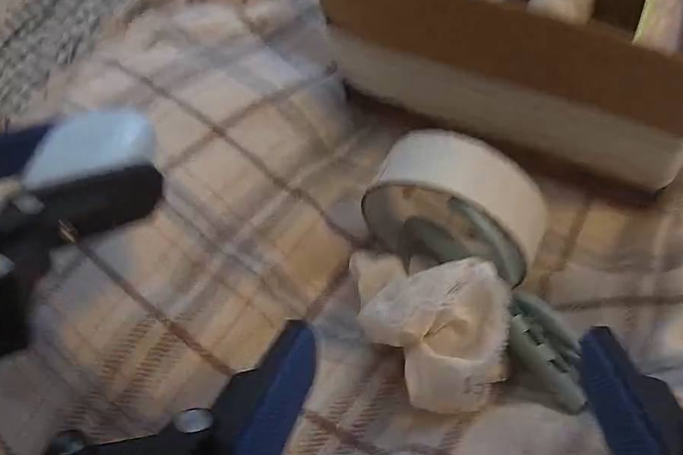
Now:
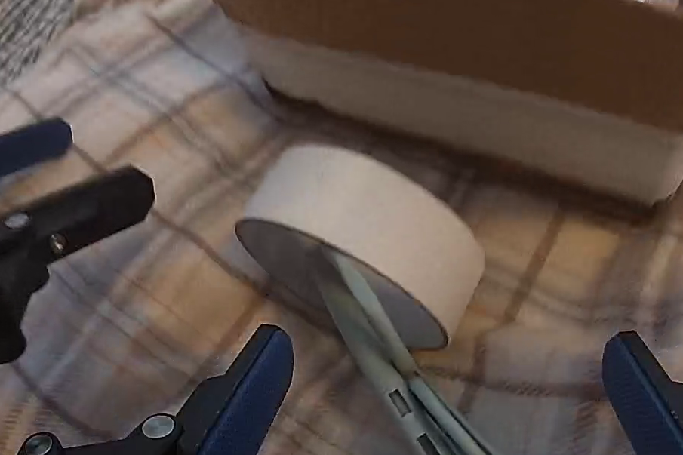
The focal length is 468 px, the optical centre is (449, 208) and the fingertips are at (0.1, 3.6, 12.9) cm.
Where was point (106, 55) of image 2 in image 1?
[205, 42]
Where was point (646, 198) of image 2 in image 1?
[652, 186]
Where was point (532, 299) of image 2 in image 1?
[574, 255]
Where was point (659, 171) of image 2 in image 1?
[662, 165]
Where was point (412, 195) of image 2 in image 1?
[511, 167]
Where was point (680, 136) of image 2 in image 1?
[677, 139]
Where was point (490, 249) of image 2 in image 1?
[549, 215]
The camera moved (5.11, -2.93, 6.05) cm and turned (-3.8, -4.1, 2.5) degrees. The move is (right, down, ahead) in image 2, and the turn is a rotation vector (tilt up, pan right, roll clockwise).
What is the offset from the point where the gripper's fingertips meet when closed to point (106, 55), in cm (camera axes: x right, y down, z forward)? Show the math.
In image 1: (205, 42)
Lens distortion: too large to triangulate
Estimated depth ≈ 20.5 cm
Right of the camera ≈ -19.8 cm
Down from the camera ≈ -8.8 cm
Offset = (right, down, depth) - fingertips = (-19.8, -8.8, 20.5) - (0.1, 3.6, 12.9) = (-19.9, -12.4, 7.6) cm
Between the fingers? no
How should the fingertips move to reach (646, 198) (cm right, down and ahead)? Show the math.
In image 1: (652, 186)
Lens distortion: noticeable, but triangulation still works here
With the camera's turn undone = (652, 186) rotated by (3.8, 4.1, -2.5) degrees = (693, 143)
Shift in y = 143 - 198 = -55 px
Pixels from centre = 143 - 208 = -65 px
Depth = (focal length * move down - pixels from centre * move ahead) / shift = (468 * (-2.93) - (-65) * 6.05) / (-55) = (-1371.24 - (-393.25)) / (-55) = -977.99 / (-55) = 17.8 cm
Right of the camera ≈ 8.0 cm
Down from the camera ≈ -0.4 cm
Offset = (right, down, depth) - fingertips = (8.0, -0.4, 17.8) - (0.1, 3.6, 12.9) = (7.9, -4.0, 4.9) cm
Between the fingers? no
